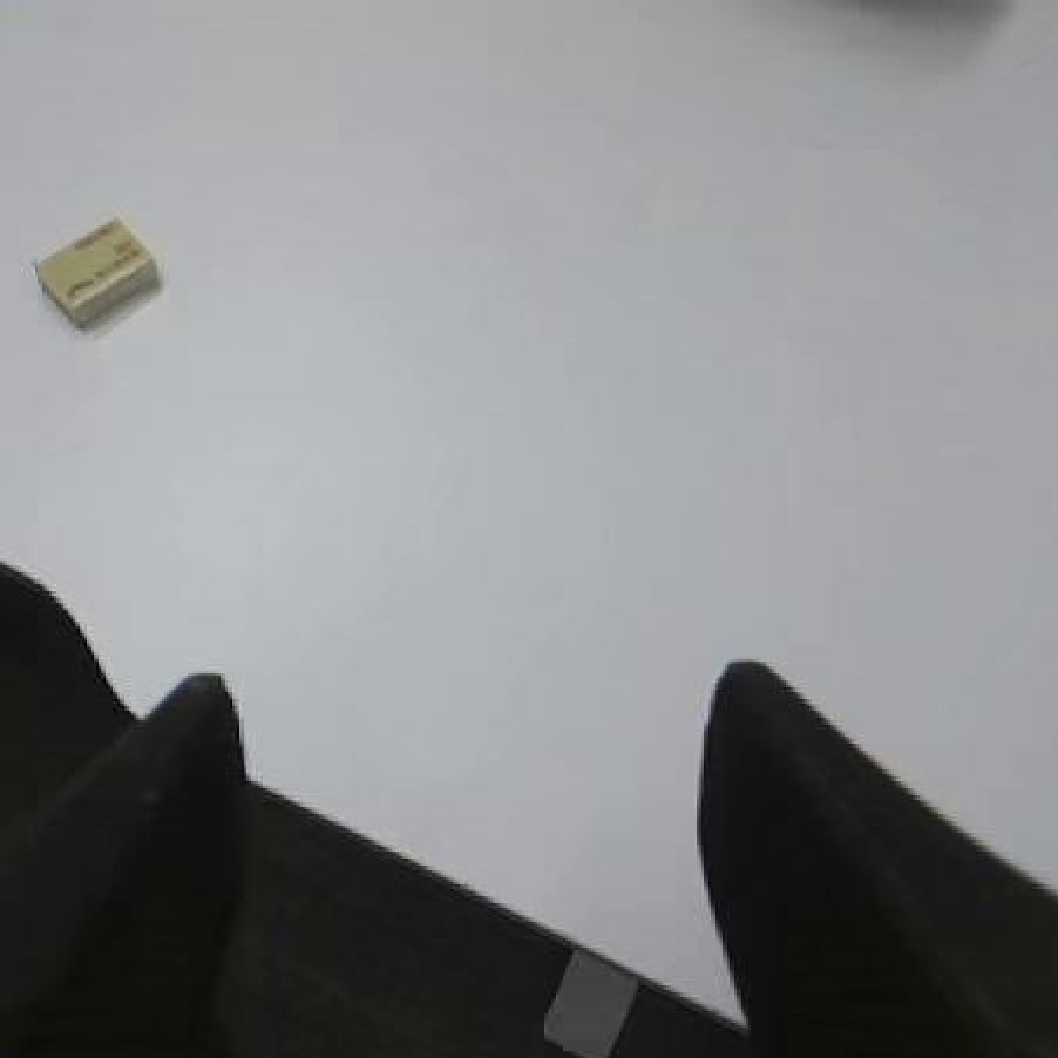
### The eraser @ [104, 268] — how wide is it in reality?
A: 60 millimetres
B: 115 millimetres
C: 31 millimetres
D: 221 millimetres
C

